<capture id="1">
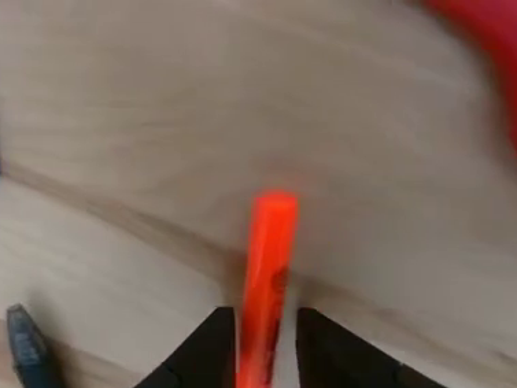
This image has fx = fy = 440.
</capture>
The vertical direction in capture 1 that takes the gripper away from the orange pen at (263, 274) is down.
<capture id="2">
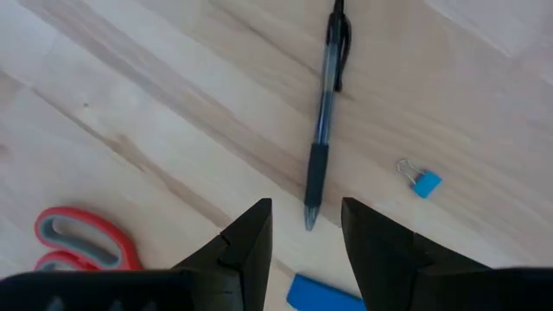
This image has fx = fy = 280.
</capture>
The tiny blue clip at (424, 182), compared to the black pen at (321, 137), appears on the right side in the image.
